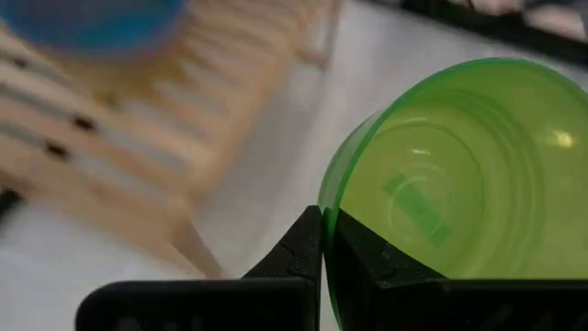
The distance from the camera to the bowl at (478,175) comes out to 0.149 meters.
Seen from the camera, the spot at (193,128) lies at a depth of 0.214 meters.
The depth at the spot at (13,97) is 0.202 meters.
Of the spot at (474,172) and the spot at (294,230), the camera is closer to the spot at (294,230).
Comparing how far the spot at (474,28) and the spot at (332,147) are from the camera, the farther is the spot at (474,28).
